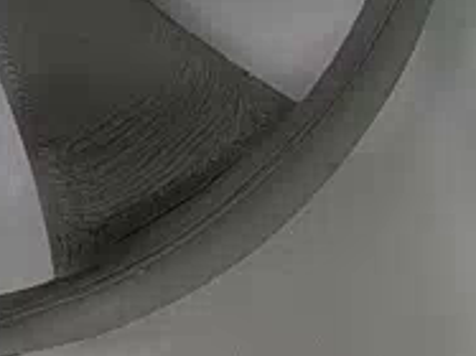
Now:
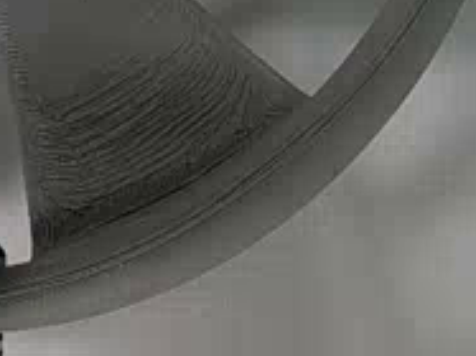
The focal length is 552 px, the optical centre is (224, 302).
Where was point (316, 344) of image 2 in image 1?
[453, 346]
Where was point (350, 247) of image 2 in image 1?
out of view
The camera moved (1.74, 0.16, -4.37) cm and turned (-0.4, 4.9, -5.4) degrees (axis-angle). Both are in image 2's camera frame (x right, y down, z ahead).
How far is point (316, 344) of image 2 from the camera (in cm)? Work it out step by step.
Same point in image 1: (453, 346)
Lens distortion: small
With the camera's turn undone = (453, 346) rotated by (0.4, -4.9, 5.4) degrees = (395, 359)
Parallax in x = 395 - 316 = 79 px
Pixels from centre = 395 - 224 = 171 px
Depth = (focal length · move right - pixels from centre · move ahead) / parallax = (552 · 1.74 - 171 · (-4.37)) / 79 = (960.48 - (-747.27)) / 79 = 1707.75 / 79 = 21.6 cm
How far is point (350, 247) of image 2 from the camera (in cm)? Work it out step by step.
Same point in image 1: out of view, so can't triangulate
Depth ≈ 21.6 cm
